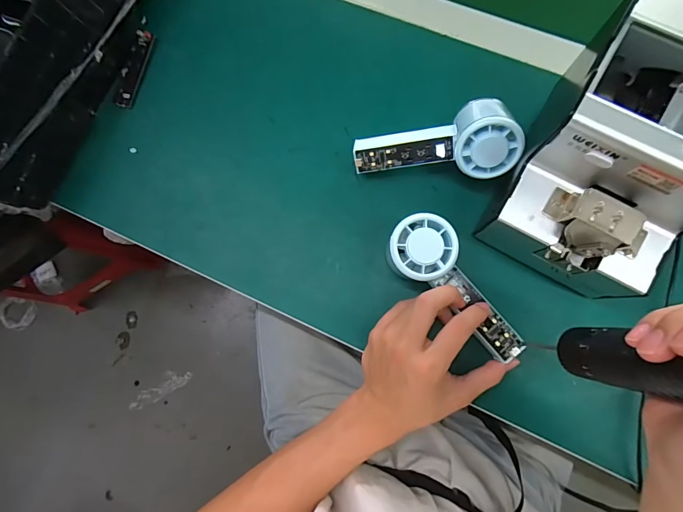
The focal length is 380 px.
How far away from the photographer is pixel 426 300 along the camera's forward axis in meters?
0.30

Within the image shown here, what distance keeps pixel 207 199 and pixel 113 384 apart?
978 mm

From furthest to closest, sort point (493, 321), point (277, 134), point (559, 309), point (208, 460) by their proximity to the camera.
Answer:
point (208, 460)
point (277, 134)
point (559, 309)
point (493, 321)

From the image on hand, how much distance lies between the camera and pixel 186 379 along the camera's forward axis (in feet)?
3.60

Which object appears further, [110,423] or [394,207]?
[110,423]

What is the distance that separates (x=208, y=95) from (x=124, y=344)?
0.95 metres

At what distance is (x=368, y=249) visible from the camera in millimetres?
394

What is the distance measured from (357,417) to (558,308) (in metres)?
0.22

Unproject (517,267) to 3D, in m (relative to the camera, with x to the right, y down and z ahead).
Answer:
(0.177, 0.012, 0.382)

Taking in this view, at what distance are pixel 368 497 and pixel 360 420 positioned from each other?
6.0 cm

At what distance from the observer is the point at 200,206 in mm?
412

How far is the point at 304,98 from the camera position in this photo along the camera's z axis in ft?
1.39

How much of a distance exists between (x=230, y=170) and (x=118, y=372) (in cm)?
97.5

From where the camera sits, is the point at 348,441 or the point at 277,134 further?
the point at 277,134

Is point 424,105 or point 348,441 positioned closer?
point 348,441

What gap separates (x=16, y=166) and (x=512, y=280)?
516mm

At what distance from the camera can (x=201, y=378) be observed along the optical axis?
1.10 metres

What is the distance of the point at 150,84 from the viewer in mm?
436

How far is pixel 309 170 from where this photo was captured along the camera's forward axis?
41.1cm

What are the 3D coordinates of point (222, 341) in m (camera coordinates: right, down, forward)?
(-0.352, 0.253, 1.129)

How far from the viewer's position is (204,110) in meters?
0.43

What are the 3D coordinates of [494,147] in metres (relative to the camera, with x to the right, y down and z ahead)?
(0.135, -0.096, 0.334)

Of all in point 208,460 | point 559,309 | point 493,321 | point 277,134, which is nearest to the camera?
point 493,321
